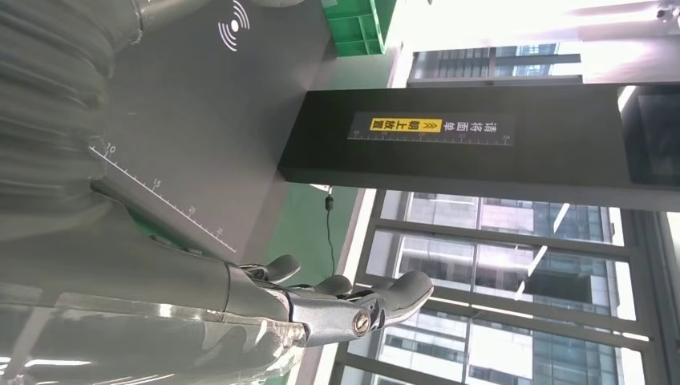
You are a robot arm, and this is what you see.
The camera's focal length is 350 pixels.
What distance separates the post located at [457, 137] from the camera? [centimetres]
45.0

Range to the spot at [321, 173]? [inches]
19.3

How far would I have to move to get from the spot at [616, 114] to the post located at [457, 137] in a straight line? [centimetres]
18.2

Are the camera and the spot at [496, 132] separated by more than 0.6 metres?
No.

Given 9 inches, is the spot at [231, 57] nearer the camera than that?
No.

